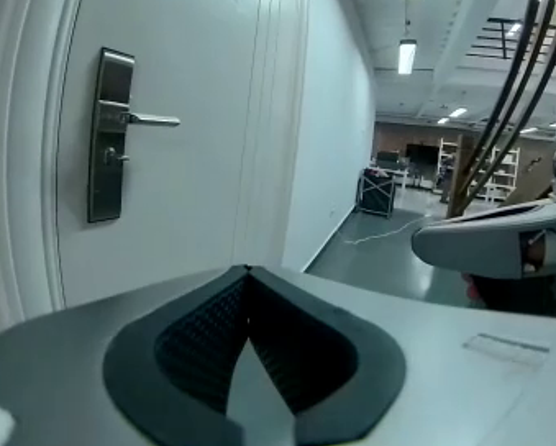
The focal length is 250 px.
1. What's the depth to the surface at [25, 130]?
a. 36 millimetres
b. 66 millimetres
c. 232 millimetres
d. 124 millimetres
c. 232 millimetres
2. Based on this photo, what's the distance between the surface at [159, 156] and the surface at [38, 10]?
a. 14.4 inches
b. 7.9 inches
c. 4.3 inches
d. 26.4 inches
a. 14.4 inches
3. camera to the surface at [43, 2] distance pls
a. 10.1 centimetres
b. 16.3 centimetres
b. 16.3 centimetres
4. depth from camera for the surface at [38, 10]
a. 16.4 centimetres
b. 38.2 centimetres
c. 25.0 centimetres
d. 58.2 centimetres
a. 16.4 centimetres
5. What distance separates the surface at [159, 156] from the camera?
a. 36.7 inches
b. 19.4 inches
b. 19.4 inches
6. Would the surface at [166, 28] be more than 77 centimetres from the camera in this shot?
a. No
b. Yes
a. No
